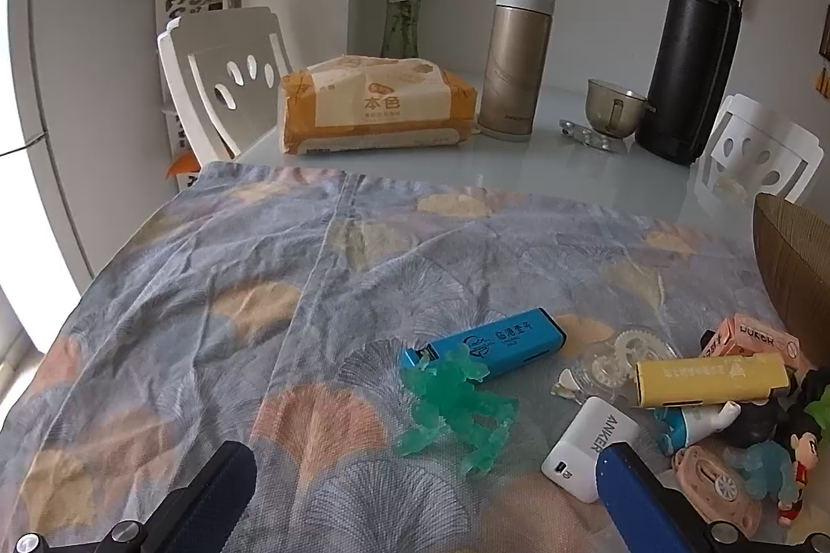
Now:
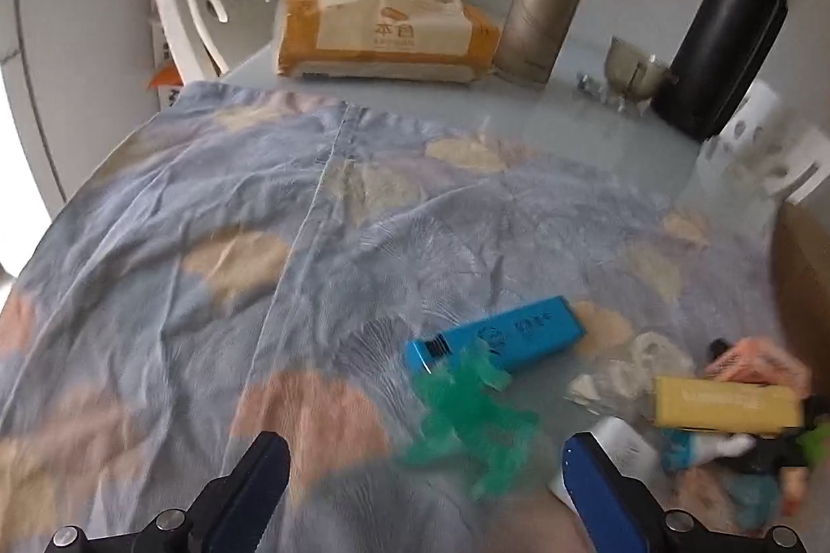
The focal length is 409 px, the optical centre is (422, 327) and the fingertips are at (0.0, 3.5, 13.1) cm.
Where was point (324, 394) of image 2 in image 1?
[331, 401]
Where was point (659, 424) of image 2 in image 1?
[644, 405]
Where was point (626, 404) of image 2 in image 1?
[610, 393]
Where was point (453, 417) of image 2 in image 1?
[440, 407]
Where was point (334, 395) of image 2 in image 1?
[340, 401]
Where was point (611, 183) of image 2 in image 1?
[592, 212]
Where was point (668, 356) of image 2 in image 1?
[652, 348]
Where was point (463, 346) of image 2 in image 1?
[448, 350]
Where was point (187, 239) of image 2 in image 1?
[214, 290]
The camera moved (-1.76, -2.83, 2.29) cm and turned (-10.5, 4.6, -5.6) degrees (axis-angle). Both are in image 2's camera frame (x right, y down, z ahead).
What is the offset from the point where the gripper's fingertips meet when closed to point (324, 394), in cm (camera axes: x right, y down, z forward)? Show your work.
Same point in image 1: (331, 401)
Lens distortion: small
Without the rotation = (331, 401) rotated by (10.5, -4.6, 5.6) degrees = (294, 315)
Parallax in y = 315 − 394 = -79 px
Pixels from centre = 315 − 327 = -12 px
Depth = (focal length × move down − pixels from centre × move ahead) / parallax = (409 × (-2.83) − (-12) × 2.29) / (-79) = (-1157.47 − (-27.48)) / (-79) = -1129.99 / (-79) = 14.3 cm
Right of the camera = (x − centre x) × depth / focal length = (324 − 422) × 14.3 / 409 = -3.4 cm
Down from the camera = (y − centre y) × depth / focal length = (394 − 327) × 14.3 / 409 = 2.3 cm
From the fingertips = (right, down, depth) − fingertips = (-3.4, 2.3, 14.3) − (0.0, 3.5, 13.1) = (-3.4, -1.2, 1.2) cm
Between the fingers? no
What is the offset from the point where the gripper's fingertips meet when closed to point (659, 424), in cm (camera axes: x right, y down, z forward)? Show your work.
Same point in image 1: (644, 405)
Lens distortion: significant, but it mostly cancels in the depth
Without the rotation = (644, 405) rotated by (10.5, -4.6, 5.6) degrees = (594, 346)
Parallax in y = 346 − 424 = -78 px
Pixels from centre = 346 − 327 = 19 px
Depth = (focal length × move down − pixels from centre × move ahead) / parallax = (409 × (-2.83) − 19 × 2.29) / (-78) = (-1157.47 − 43.51) / (-78) = -1200.98 / (-78) = 15.4 cm
Right of the camera ≈ 10.4 cm
Down from the camera ≈ 4.3 cm
From the fingertips = (right, down, depth) − fingertips = (10.4, 4.3, 15.4) − (0.0, 3.5, 13.1) = (10.4, 0.8, 2.3) cm
Between the fingers? no
